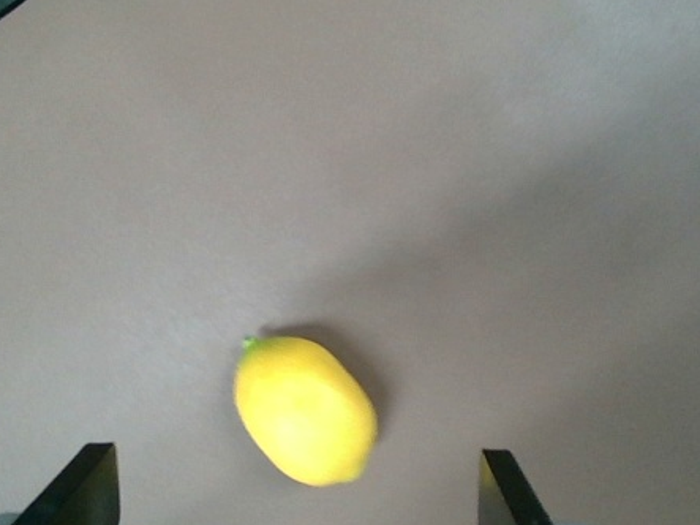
The gap from the gripper tips to the lemon is around 6 in.
